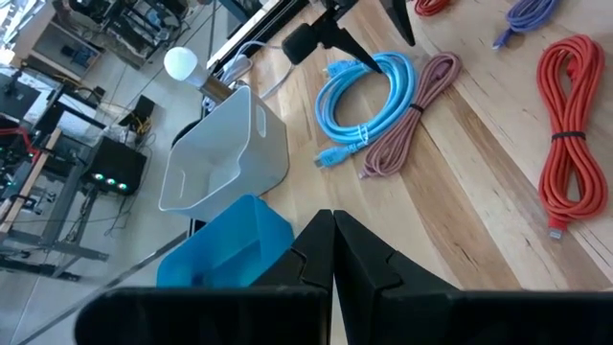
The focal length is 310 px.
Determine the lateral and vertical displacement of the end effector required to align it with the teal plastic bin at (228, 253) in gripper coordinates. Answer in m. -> Shift 0.120 meters left and 0.189 meters down.
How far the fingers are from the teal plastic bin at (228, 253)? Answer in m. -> 0.346 meters away.
